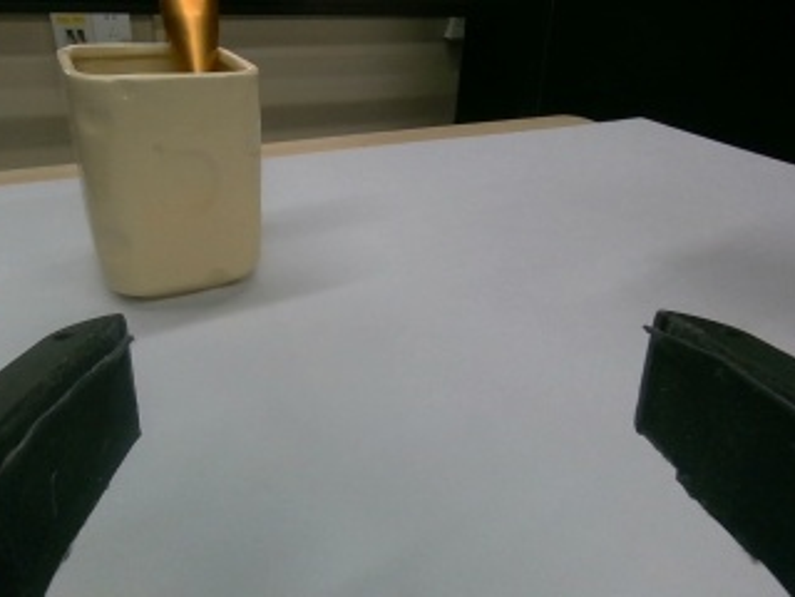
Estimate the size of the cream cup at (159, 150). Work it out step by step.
Real size ≈ 13.1 cm
Edge pixels: (157, 46), (164, 294)
Apparent size = √((164 − 157)² + (294 − 46)²) = 248 px
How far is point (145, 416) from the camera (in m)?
0.211
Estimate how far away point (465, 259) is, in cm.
33.4
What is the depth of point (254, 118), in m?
0.250
